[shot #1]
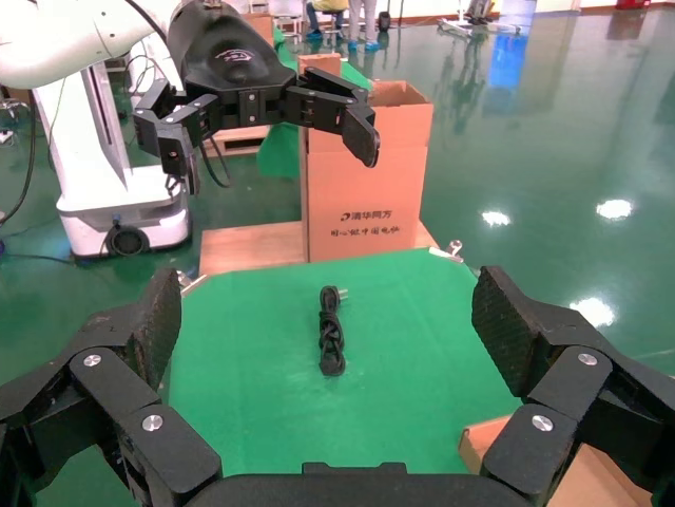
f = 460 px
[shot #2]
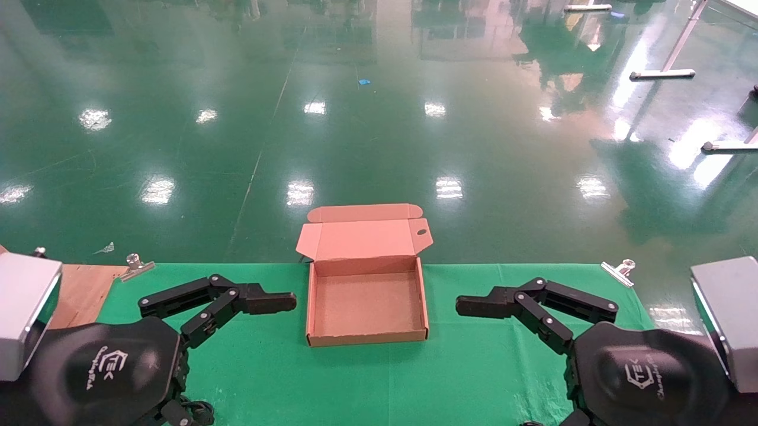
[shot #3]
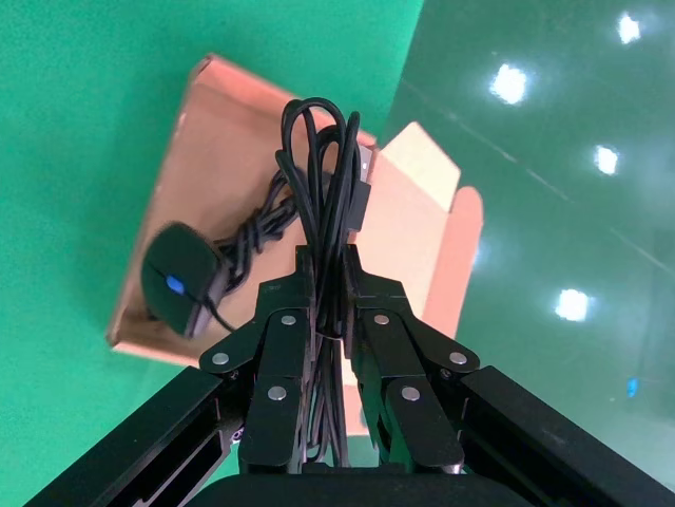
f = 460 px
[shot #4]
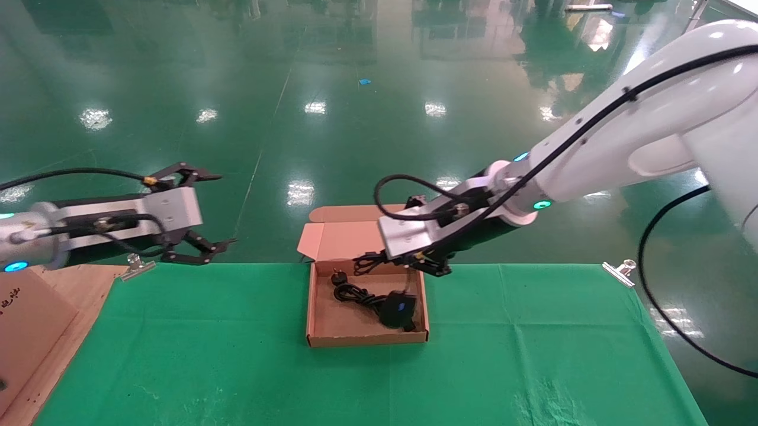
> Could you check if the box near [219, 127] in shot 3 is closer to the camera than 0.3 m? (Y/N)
N.
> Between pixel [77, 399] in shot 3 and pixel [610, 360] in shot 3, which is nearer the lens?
The nearer one is pixel [77, 399] in shot 3.
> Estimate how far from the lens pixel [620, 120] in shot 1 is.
I'd estimate 3.12 m.
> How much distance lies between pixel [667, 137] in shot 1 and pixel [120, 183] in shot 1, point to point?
About 3.08 m apart.
